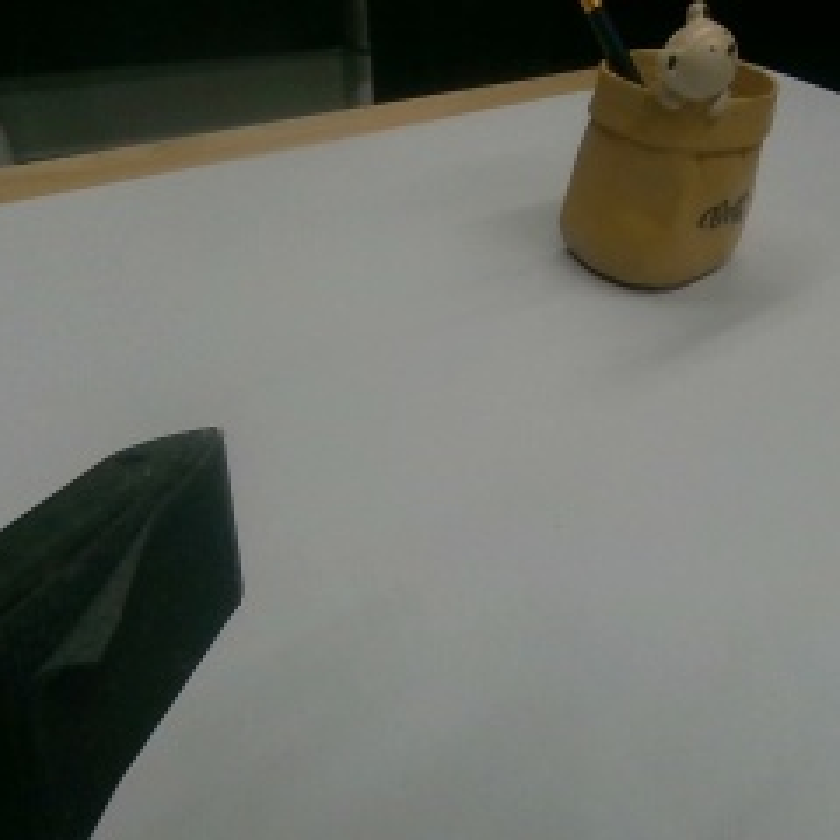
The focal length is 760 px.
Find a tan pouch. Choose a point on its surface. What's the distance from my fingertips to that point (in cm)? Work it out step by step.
Where the fingertips would meet: at (597, 471), depth: about 11.4 cm
Tan pouch: at (659, 201), depth: about 29.8 cm
Ahead = object depth - fingertip depth = 29.8 - 11.4 = 18.4 cm
Right of the fingertips: about 4.0 cm
Down from the fingertips: about -9.4 cm
Total distance = sqrt(ahead^2 + right^2 + down^2) = sqrt(18.4^2 + 4.0^2 + (-9.4)^2) = 21.0 cm
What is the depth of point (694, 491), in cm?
23.1
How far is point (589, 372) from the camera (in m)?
0.275
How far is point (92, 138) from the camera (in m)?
1.499
